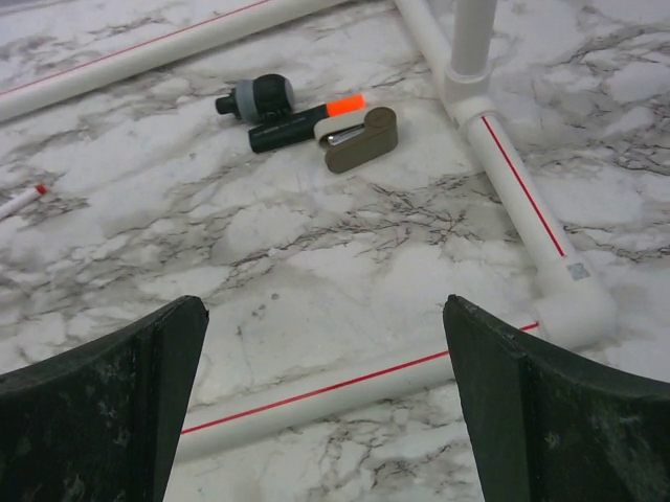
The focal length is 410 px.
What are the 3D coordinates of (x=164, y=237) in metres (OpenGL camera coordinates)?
(-0.145, 0.013, -0.342)

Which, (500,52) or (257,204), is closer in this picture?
(257,204)

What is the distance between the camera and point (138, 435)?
0.332 ft

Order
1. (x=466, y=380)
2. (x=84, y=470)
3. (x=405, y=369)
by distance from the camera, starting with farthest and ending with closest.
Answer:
1. (x=405, y=369)
2. (x=466, y=380)
3. (x=84, y=470)

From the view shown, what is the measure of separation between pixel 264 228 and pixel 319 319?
0.090 meters

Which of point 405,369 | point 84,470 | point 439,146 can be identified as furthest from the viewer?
point 439,146

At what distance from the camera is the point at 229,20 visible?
0.410 metres

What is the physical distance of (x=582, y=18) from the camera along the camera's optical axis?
1.204 ft

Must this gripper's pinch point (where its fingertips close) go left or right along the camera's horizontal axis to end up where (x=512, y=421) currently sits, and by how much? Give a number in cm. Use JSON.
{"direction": "right", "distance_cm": 4.4}

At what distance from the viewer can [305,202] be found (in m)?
0.333

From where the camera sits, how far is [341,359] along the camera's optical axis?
0.275 metres

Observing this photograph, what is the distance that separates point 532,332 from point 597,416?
198 millimetres

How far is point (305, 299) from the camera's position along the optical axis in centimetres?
29.7

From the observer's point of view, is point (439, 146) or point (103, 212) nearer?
point (439, 146)

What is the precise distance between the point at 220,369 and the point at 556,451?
0.822 feet

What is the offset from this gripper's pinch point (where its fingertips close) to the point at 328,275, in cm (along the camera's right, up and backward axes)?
(-0.2, 0.4, -15.4)

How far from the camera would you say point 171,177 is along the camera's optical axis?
369mm

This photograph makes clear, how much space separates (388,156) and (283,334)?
0.545 ft

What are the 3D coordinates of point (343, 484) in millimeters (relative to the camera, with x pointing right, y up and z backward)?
(3, -138, -243)

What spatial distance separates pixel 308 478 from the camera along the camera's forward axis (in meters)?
0.248

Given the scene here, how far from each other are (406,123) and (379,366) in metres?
0.209

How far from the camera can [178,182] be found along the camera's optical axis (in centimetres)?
36.5

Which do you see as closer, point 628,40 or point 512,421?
point 512,421

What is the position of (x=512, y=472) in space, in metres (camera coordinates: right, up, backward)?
(0.039, -0.049, -0.091)

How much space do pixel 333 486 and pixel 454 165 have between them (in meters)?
0.243

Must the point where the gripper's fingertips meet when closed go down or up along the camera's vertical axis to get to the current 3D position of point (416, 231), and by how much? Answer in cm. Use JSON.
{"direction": "up", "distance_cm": 3.6}

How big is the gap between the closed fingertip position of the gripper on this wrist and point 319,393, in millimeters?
116
